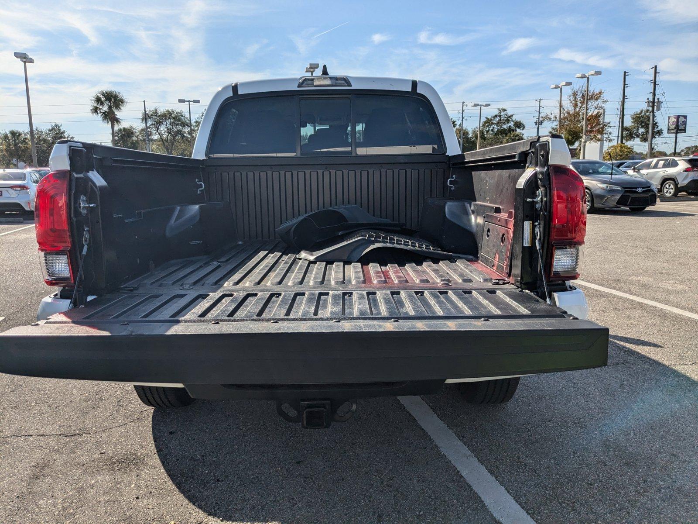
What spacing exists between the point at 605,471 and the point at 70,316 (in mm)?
2723

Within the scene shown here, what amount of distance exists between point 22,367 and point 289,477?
1336mm

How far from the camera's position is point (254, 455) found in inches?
108

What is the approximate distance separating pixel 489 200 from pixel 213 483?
7.37 ft

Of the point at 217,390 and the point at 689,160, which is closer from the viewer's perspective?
the point at 217,390

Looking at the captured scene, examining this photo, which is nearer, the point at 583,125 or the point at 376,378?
the point at 376,378

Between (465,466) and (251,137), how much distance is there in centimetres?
313

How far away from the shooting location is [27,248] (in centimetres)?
1063

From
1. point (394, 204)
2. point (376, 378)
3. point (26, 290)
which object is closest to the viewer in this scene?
point (376, 378)

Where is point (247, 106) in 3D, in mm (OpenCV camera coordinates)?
(-882, -1348, 4320)

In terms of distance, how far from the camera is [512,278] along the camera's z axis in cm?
264

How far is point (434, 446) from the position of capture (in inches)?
111

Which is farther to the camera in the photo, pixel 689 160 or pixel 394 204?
pixel 689 160

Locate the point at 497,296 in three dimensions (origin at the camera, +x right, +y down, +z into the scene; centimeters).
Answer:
(73, 17, 246)

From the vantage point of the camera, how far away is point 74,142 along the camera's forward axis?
7.77 feet

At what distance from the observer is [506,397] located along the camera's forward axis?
3.13 meters

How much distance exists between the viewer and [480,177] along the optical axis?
331 centimetres

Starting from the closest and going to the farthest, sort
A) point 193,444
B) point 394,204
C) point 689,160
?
point 193,444
point 394,204
point 689,160

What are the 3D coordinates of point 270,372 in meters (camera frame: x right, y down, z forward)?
(-0.31, 0.43, 1.95)

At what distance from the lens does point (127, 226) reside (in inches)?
110

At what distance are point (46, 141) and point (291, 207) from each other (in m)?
74.5

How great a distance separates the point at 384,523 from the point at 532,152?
1.92 m

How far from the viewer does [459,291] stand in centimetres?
255
